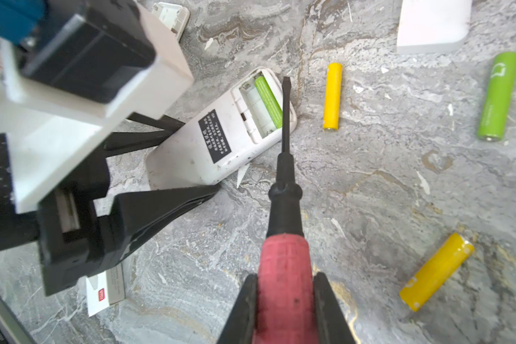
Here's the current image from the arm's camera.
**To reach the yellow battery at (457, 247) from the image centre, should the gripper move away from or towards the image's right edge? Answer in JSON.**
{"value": "towards"}

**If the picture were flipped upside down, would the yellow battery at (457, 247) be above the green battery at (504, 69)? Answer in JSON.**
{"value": "yes"}

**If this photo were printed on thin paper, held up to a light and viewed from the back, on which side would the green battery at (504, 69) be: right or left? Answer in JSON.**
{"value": "left"}

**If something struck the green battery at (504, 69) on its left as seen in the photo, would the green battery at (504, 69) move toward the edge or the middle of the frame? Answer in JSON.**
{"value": "the edge"}

